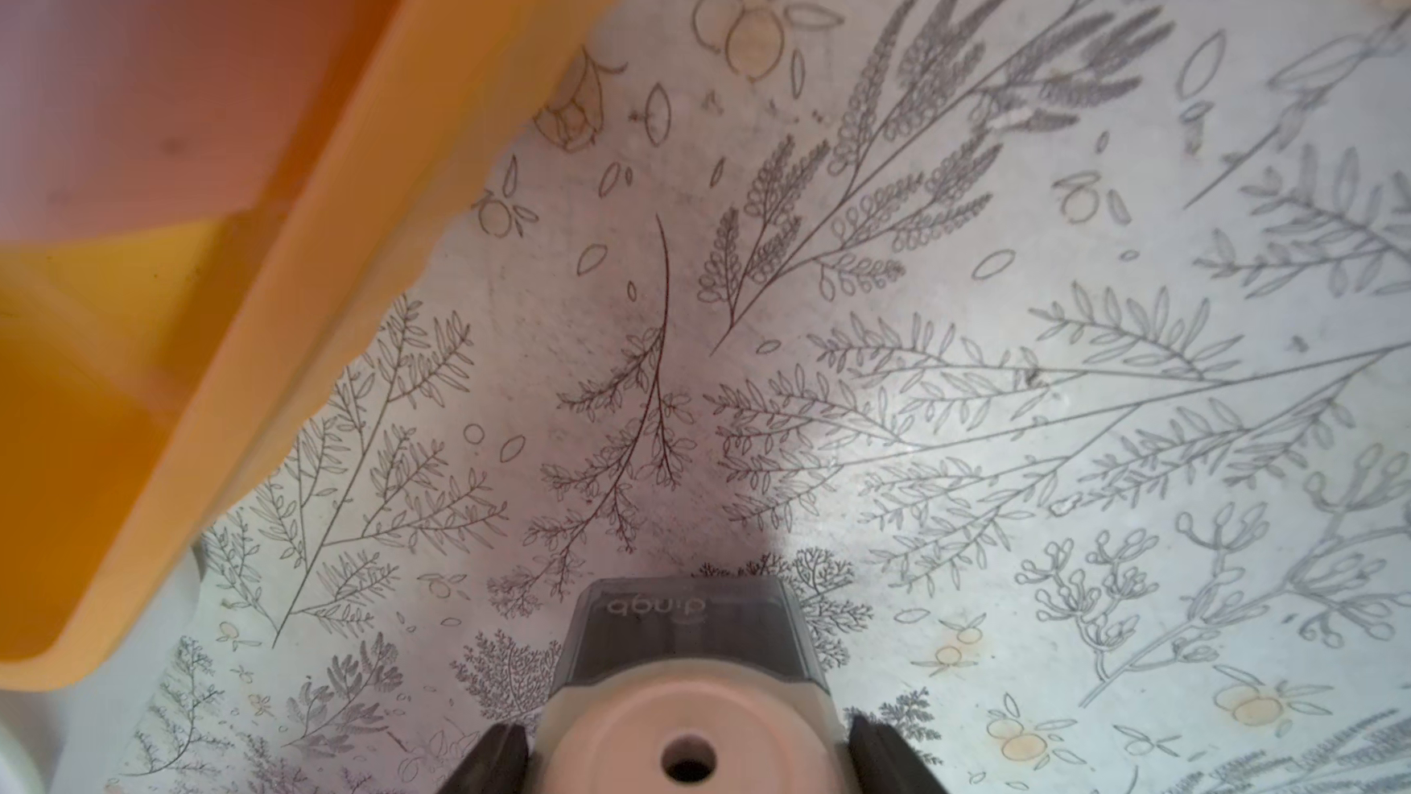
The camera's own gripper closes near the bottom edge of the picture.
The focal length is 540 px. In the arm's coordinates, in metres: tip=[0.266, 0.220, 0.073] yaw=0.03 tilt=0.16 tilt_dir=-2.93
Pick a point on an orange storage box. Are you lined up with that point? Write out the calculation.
Orange storage box: at (129, 366)
Where the gripper would land: (719, 530)
Offset right in the image: about -0.172 m
Offset up in the image: about 0.035 m
Image right, in the arm's axes = (cos(yaw), sin(yaw)) = (cos(0.03), sin(0.03)) = (1.000, 0.030)
Image up, in the arm's axes = (-sin(yaw), cos(yaw)) = (-0.030, 1.000)
Move = offset right * image right + offset up * image up = -0.172 * (1.000, 0.030) + 0.035 * (-0.030, 1.000) = (-0.173, 0.030) m
Goal = tip + move = (0.266, 0.220) + (-0.173, 0.030) = (0.093, 0.250) m
Length of the move = sqrt((-0.173)^2 + 0.030^2) = 0.176 m
Lined up (within 0.02 m)? 0.176 >= 0.02, so no
